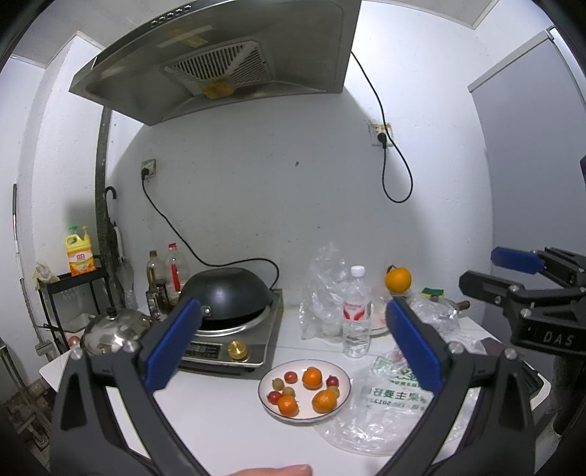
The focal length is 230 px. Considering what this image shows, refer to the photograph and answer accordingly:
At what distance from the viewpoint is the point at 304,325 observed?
0.585 meters

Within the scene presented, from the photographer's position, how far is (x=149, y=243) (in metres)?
0.878

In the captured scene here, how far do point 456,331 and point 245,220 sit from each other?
2.493ft

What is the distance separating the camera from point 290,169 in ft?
2.603

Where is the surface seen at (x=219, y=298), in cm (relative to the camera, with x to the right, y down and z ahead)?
(-19.2, 16.5, 56.1)

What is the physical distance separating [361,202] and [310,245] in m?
0.244

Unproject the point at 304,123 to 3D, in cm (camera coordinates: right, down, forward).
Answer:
(5.2, -42.7, 77.1)

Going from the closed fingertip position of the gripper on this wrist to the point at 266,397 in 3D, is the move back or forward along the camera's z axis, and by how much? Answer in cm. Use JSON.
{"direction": "forward", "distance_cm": 21.3}

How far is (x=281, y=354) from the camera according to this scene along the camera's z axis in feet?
1.708

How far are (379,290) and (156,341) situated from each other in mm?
597

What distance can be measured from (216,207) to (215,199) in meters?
0.031

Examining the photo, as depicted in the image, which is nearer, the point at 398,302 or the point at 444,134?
the point at 398,302

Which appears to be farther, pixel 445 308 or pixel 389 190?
pixel 389 190

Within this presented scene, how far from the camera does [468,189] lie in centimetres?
72.0

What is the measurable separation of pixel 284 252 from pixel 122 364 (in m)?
0.771

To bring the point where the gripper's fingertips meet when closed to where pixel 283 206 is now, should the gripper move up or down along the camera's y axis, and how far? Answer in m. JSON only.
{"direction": "up", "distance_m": 0.143}

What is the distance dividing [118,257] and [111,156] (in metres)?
0.559

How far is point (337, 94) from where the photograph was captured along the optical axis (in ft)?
2.447

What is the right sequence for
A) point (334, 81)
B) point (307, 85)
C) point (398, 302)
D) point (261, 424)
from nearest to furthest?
point (398, 302) < point (261, 424) < point (334, 81) < point (307, 85)

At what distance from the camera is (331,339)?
574 millimetres

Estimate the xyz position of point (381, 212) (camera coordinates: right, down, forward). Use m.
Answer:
(0.333, -0.087, 0.775)

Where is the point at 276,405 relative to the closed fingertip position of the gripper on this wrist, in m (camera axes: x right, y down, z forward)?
(-0.027, 0.280, 0.198)

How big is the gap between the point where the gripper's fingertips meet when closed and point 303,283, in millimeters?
713

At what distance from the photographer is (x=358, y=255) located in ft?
2.617

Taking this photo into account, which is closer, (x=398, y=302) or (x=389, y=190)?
(x=398, y=302)

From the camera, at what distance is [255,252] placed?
32.84 inches

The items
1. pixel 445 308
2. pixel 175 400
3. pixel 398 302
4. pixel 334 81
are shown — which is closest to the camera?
pixel 398 302
